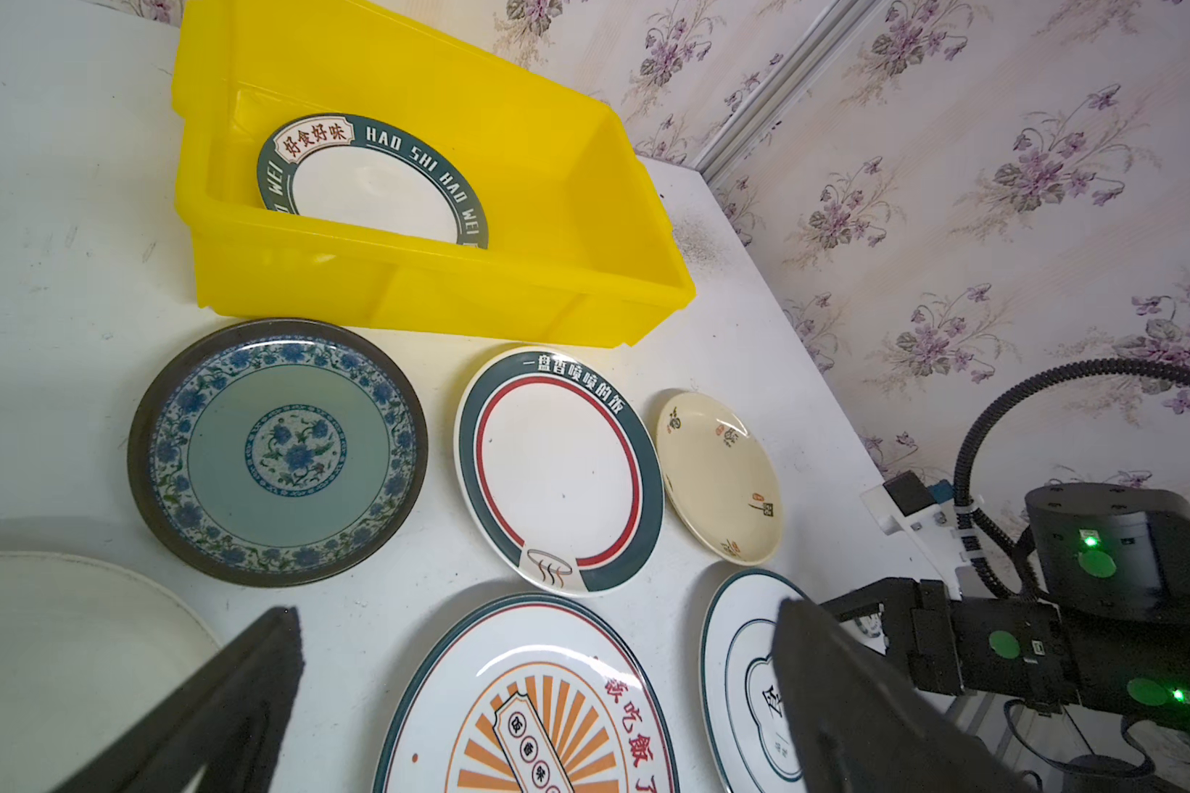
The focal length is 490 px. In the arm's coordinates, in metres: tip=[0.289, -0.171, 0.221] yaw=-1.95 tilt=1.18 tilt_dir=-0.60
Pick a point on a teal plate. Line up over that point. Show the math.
Teal plate: at (278, 450)
Going straight down, the gripper lands at: (338, 710)
Error right in the image ≈ -0.061 m
Error up in the image ≈ 0.115 m
Image right, in the arm's axes = (cos(yaw), sin(yaw)) = (cos(-1.95), sin(-1.95)) = (-0.370, -0.929)
Image up, in the arm's axes = (-sin(yaw), cos(yaw)) = (0.929, -0.370)
Move = error right * image right + error up * image up = -0.061 * (-0.370, -0.929) + 0.115 * (0.929, -0.370) = (0.129, 0.014) m
Target = tip + move = (0.289, -0.171) + (0.129, 0.014) = (0.418, -0.157) m
Length of the move = sqrt(0.129^2 + 0.014^2) = 0.130 m
Lined up before moving (within 0.02 m)? 0.130 >= 0.02, so no
